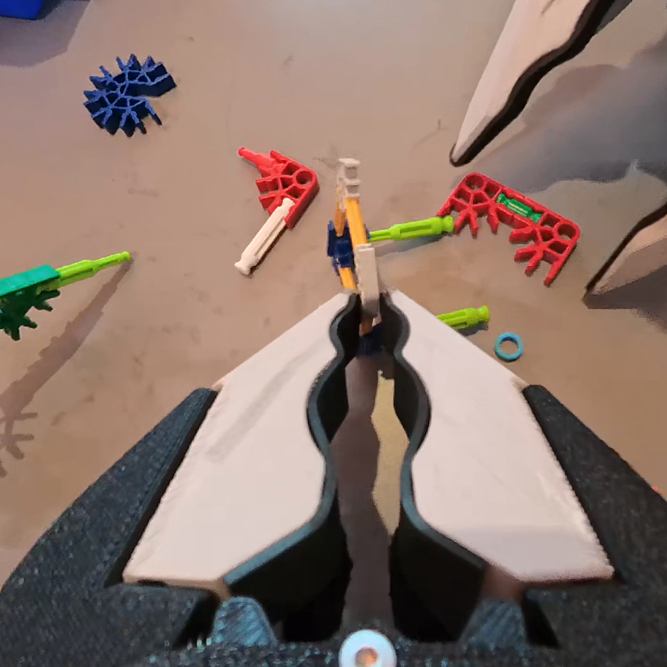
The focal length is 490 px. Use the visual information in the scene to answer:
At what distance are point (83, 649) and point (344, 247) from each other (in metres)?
0.126

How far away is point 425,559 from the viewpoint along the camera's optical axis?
2.74 inches

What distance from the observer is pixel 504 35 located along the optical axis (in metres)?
0.145

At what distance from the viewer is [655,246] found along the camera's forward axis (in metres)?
0.135

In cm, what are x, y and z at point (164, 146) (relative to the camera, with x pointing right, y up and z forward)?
(-6.8, 7.7, 21.4)

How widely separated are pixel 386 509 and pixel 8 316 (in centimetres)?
13.5

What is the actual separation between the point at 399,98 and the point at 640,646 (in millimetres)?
203

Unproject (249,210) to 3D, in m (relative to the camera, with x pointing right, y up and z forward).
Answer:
(-0.031, 0.048, 0.198)

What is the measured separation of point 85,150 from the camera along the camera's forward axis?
21.9 cm

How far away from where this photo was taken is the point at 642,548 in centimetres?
6.2

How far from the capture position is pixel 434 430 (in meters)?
0.084

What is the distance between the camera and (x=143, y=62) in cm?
23.1

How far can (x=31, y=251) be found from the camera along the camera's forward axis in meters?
0.207

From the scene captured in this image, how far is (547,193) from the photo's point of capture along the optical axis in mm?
180

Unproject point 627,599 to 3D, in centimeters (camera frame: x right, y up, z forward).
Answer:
(3.7, -3.3, 5.6)
